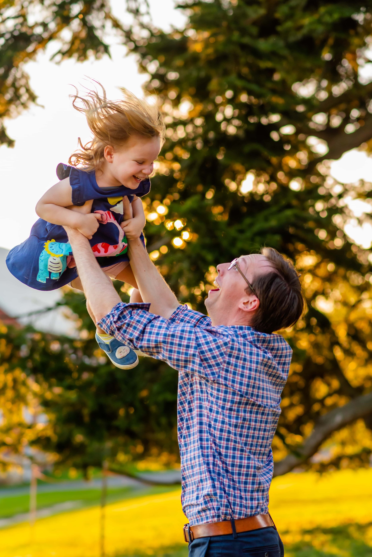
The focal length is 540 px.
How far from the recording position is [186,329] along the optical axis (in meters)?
1.94

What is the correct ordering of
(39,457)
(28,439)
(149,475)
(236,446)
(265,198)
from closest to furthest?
(236,446)
(265,198)
(28,439)
(39,457)
(149,475)

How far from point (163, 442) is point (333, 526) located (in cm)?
597

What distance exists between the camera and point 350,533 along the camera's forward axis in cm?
1061

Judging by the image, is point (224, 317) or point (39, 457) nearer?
point (224, 317)

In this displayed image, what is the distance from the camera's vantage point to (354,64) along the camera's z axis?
7680mm

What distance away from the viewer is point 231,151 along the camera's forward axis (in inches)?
253

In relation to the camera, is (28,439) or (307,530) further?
(307,530)

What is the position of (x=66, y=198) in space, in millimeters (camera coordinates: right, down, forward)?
(-448, -299, 2041)

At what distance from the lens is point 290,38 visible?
618 centimetres

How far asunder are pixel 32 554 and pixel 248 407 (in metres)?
11.8

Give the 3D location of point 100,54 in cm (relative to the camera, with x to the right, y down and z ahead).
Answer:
(-102, -267, 648)

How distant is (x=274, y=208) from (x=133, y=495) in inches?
953

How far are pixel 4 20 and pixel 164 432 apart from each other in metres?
5.19

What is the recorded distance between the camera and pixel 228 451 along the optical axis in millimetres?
1953

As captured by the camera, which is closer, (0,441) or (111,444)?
(111,444)

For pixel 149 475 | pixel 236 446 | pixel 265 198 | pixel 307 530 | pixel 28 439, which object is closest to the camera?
pixel 236 446

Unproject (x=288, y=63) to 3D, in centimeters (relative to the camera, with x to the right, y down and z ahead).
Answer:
(123, -257, 650)

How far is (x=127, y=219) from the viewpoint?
2225 millimetres

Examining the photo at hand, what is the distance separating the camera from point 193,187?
6691 mm

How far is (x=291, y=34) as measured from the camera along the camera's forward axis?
6.19 metres

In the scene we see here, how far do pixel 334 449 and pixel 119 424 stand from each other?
6.72 m

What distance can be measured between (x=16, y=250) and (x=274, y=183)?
5366 mm
